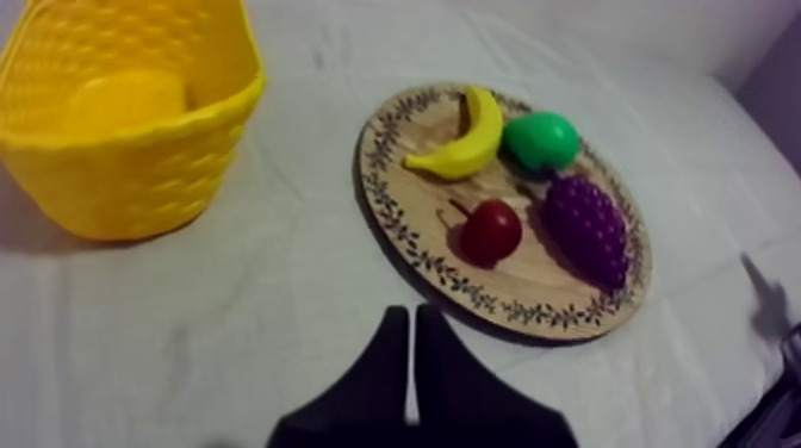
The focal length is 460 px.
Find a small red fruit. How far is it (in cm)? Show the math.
Position in the image: (490, 235)
Endpoints: (459, 239), (521, 226)
Span in pixels = √((521 − 459)² + (239 − 226)²) = 63 px
True span ≈ 5.1 cm
Depth = focal length × true span ÷ span in pixels = 460 × 5.1 ÷ 63 = 37.2 cm
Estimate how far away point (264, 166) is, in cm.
37.5
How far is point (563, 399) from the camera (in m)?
0.321
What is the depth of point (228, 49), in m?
0.339
